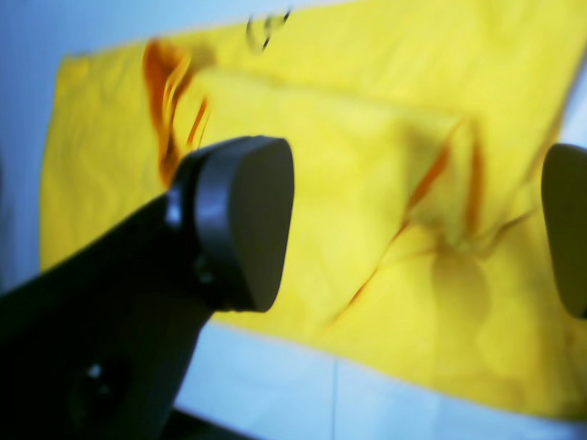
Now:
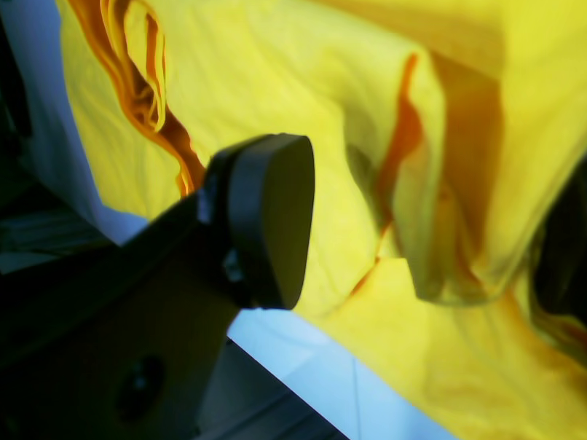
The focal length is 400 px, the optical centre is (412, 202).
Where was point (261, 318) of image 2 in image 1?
[239, 368]
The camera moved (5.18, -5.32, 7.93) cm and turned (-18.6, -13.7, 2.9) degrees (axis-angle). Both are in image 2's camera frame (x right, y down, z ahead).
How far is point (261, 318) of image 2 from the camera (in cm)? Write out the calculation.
Match in image 1: (239, 368)
Lens distortion: small
Without the rotation = (239, 368) rotated by (18.6, 13.7, -2.9) degrees = (357, 228)
Parallax in x = 357 - 261 = 96 px
Pixels from centre = 357 - 412 = -55 px
Depth = (focal length · move right - pixels from centre · move ahead) / parallax = (400 · 5.18 - (-55) · 7.93) / 96 = (2072 - (-436.15)) / 96 = 2508.15 / 96 = 26.1 cm
